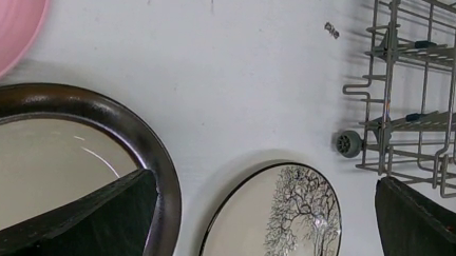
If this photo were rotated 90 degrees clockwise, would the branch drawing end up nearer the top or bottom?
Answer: bottom
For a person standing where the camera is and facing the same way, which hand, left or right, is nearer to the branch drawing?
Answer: right
